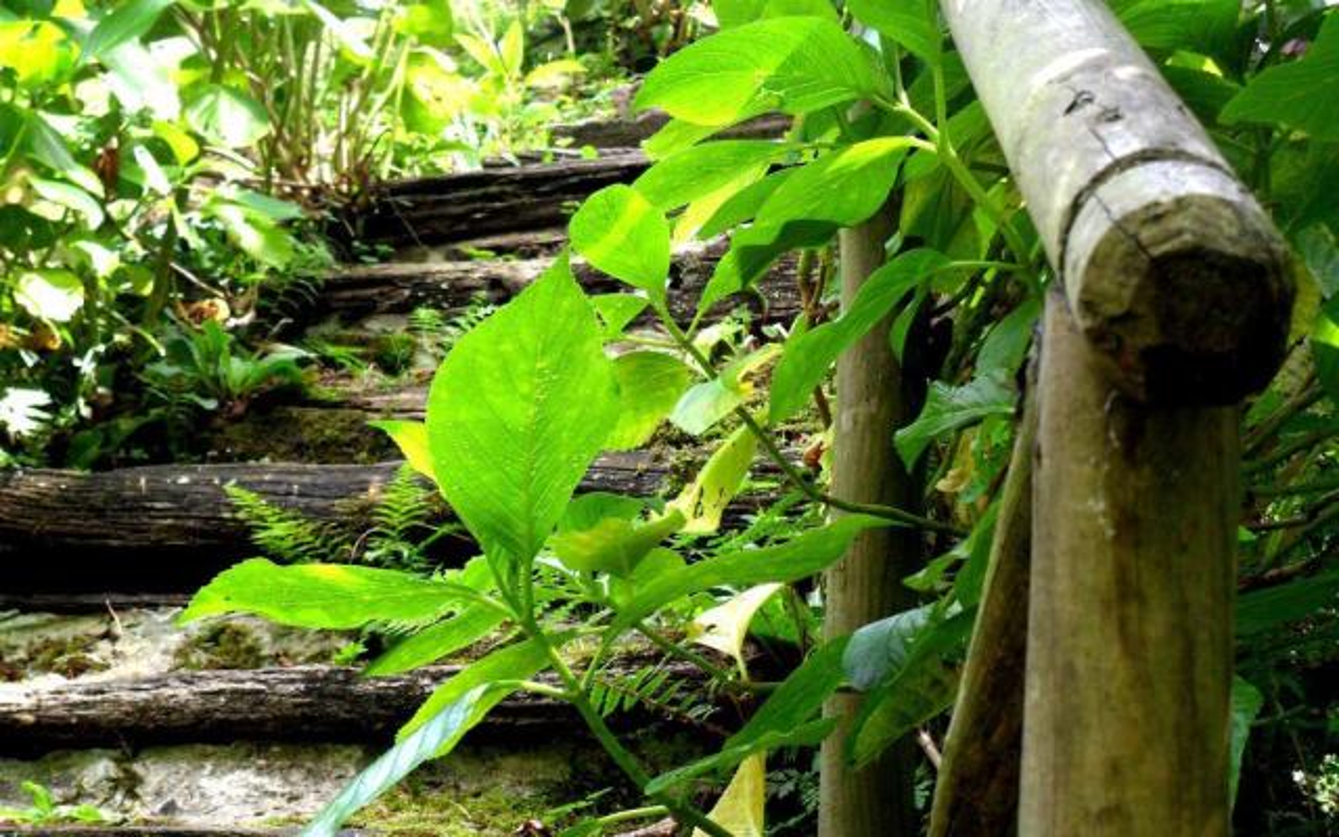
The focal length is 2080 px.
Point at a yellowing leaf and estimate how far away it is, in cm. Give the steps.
Position in the image: (731, 622)
Edges: (706, 645), (779, 584)
Size in pixels = sqrt((779 - 706)^2 + (645 - 584)^2) = 95 px
True size: about 6.8 cm
Distance = focal length * true size / size in pixels = 2080 * 6.8 / 95 = 148.9 cm
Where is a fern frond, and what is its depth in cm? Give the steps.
Position in the image: (287, 530)
Edges: (224, 490), (346, 555)
Size in pixels = sqrt((346 - 224)^2 + (555 - 490)^2) = 138 px
True size: about 15.3 cm
Distance = focal length * true size / size in pixels = 2080 * 15.3 / 138 = 230.6 cm
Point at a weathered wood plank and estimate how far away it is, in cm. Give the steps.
Position in the image: (482, 199)
Edges: (335, 229), (645, 166)
Size in pixels = sqrt((645 - 335)^2 + (229 - 166)^2) = 316 px
True size: about 53.9 cm
Distance = focal length * true size / size in pixels = 2080 * 53.9 / 316 = 354.8 cm
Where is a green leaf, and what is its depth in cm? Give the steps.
Position in the image: (522, 415)
Edges: (486, 551), (563, 258)
Size in pixels = sqrt((563 - 486)^2 + (551 - 258)^2) = 303 px
True size: about 15.9 cm
Distance = focal length * true size / size in pixels = 2080 * 15.9 / 303 = 109.1 cm
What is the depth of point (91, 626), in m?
2.37
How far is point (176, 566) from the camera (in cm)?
242.2
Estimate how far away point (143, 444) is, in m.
2.72
